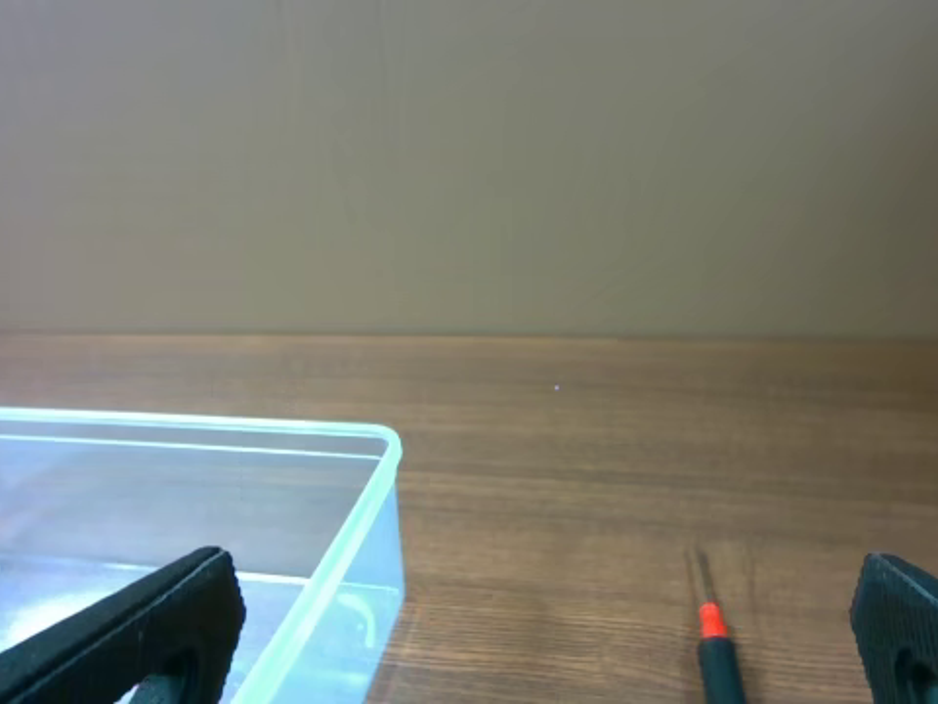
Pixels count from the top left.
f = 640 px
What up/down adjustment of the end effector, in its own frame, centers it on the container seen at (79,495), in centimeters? Go 15.8 cm down.
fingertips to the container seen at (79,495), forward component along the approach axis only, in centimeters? 22.3 cm ahead.
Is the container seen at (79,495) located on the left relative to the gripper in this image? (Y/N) Y
